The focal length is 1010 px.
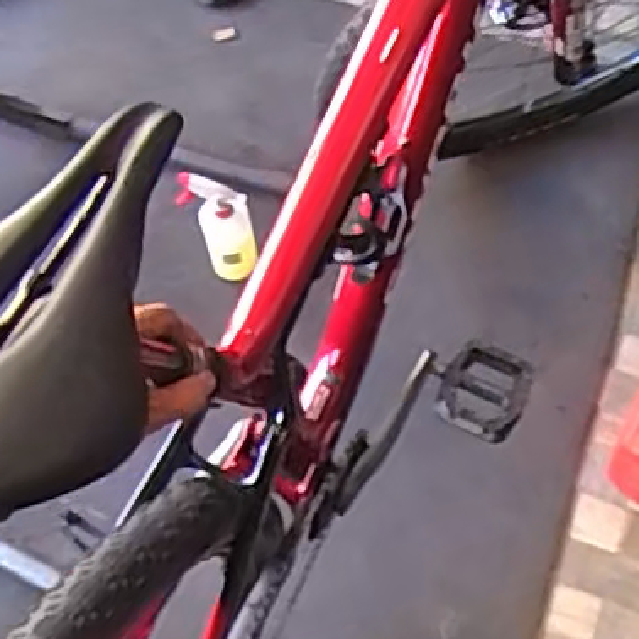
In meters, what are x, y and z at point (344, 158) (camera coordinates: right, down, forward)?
(0.020, -0.130, 0.797)

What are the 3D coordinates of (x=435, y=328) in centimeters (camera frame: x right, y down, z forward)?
(17.7, 1.2, 152.0)

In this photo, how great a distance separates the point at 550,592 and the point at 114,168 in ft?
3.36

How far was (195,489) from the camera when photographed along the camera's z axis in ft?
2.84

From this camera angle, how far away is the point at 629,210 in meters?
1.67

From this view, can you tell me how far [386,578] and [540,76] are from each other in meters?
0.73

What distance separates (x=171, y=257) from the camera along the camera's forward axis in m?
1.68

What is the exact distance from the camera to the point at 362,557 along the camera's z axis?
135.5 centimetres

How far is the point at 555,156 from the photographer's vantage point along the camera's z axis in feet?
5.61

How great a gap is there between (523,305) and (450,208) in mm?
198

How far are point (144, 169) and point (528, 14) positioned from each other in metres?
1.01

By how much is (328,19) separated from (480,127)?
44.4cm

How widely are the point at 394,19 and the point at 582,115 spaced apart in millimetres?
1019

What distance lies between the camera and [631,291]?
1614mm

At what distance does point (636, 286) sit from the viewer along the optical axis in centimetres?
161.4

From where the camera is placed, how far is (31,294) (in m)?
0.52

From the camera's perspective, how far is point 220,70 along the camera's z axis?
1.88 m

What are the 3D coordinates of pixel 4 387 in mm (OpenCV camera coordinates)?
(-138, 29, 454)
